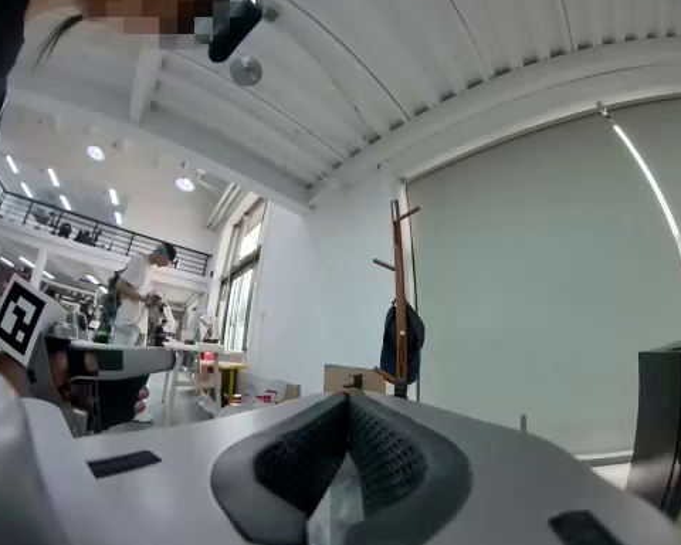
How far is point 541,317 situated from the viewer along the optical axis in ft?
3.09

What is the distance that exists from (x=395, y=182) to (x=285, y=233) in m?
1.71

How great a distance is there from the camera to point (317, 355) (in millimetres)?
1887

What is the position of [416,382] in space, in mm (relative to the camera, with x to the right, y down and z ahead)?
(539, 780, 1366)

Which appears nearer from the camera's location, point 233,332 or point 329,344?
point 329,344

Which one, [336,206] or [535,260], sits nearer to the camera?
[535,260]

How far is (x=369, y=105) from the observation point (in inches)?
63.48

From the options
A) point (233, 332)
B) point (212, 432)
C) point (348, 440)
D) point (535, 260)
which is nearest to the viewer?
point (212, 432)

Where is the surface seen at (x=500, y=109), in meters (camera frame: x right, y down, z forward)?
(1.249, -1.309, 1.233)

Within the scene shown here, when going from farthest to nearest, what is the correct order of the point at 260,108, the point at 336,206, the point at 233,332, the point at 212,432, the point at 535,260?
1. the point at 233,332
2. the point at 336,206
3. the point at 260,108
4. the point at 535,260
5. the point at 212,432

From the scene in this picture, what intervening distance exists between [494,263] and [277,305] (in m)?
2.35

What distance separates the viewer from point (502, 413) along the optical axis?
3.042 feet

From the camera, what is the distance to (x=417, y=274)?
1.61 m

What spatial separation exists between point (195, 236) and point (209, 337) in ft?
10.94

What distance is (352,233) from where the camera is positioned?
78.15 inches

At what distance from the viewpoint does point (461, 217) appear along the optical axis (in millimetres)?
1466

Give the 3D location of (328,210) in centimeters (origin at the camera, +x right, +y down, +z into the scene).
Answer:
(-13.7, -69.7, 237.6)

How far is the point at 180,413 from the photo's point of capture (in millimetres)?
1995

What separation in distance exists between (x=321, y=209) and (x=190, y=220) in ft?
18.62

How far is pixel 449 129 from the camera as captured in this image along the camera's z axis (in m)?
1.54

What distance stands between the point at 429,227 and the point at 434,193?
0.33m

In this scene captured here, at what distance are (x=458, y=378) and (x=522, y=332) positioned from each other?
489 millimetres
